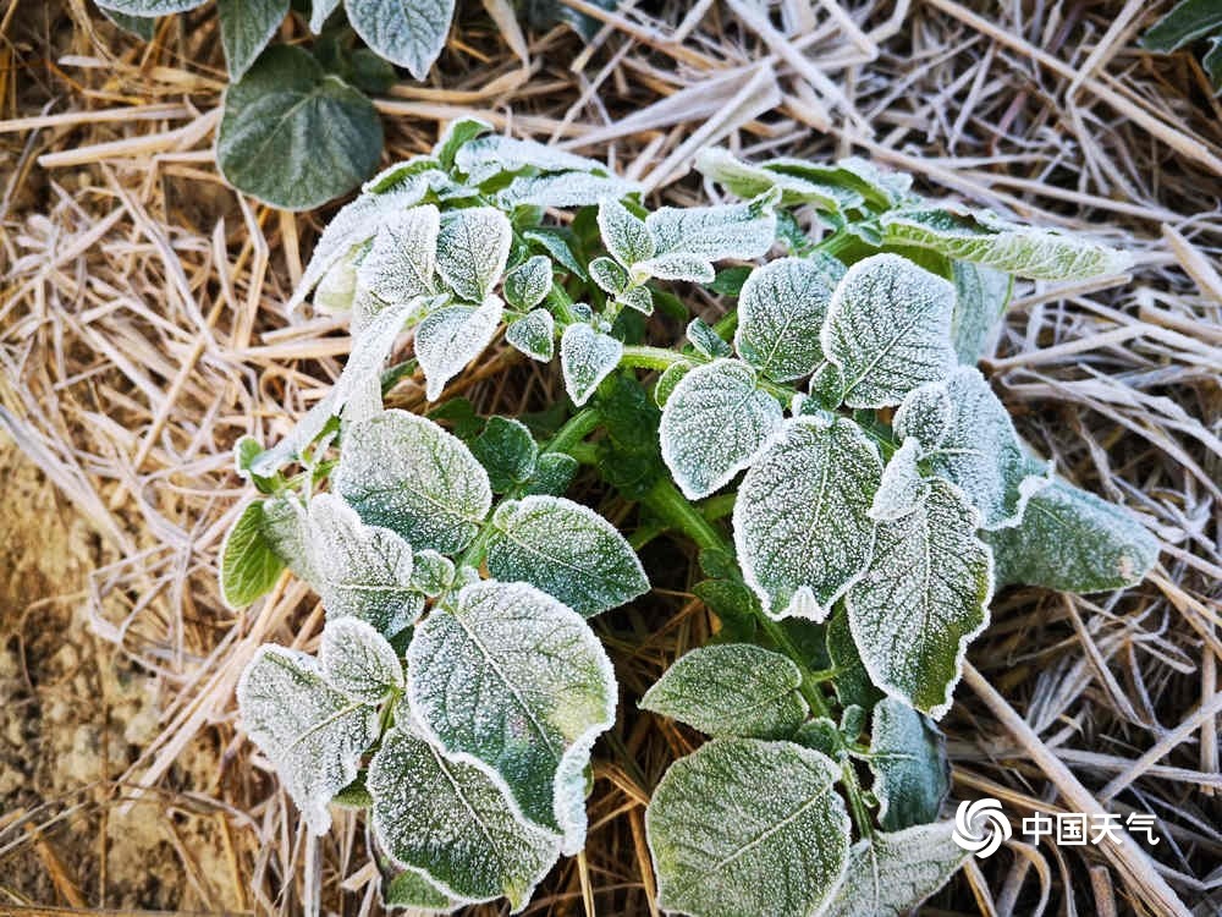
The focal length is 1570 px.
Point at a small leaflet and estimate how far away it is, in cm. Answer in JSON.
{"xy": [515, 693], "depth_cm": 34.4}
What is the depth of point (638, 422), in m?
0.401
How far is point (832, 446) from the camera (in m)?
0.359
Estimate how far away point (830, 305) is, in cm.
36.8
